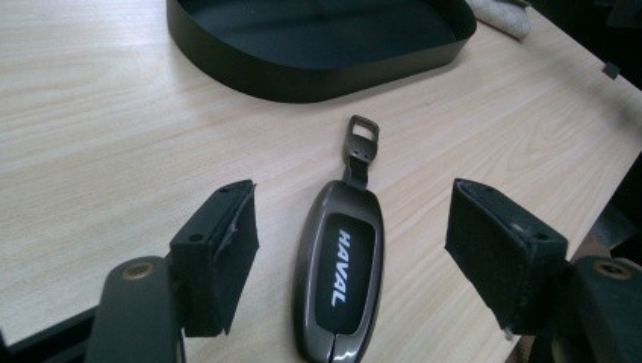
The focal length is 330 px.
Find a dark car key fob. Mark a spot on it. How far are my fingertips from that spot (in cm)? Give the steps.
Where the fingertips would meet: at (349, 203), depth ≈ 11.4 cm
Dark car key fob: at (339, 260), depth ≈ 14.8 cm
Ahead = object depth − fingertip depth = 14.8 − 11.4 = 3.4 cm
Right of the fingertips ≈ -0.1 cm
Down from the fingertips ≈ 2.8 cm
Total distance = √(ahead² + right² + down²) = √(3.4² + (-0.1)² + 2.8²) = 4.4 cm
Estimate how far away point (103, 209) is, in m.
0.144
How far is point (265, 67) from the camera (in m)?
0.190
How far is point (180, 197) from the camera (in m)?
0.158
